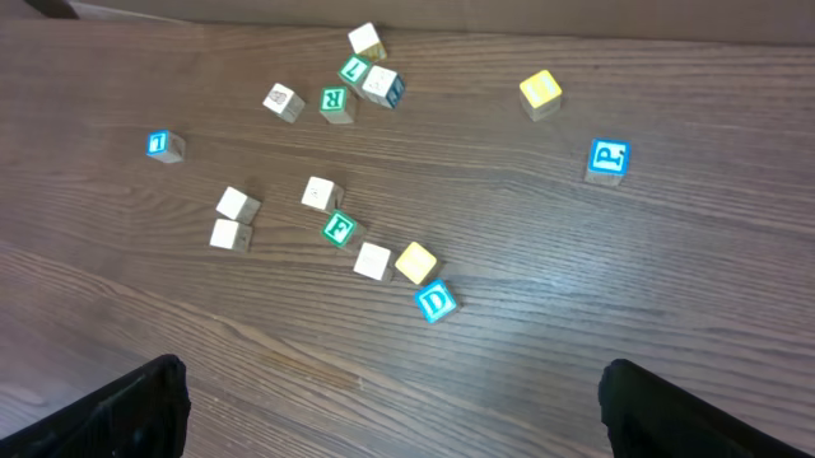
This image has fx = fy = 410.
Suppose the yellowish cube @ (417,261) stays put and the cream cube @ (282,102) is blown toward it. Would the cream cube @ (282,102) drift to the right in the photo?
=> Yes
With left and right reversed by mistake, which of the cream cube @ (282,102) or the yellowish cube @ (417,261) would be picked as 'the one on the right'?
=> The cream cube
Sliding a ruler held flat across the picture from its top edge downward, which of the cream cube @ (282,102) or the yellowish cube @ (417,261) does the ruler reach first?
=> The cream cube
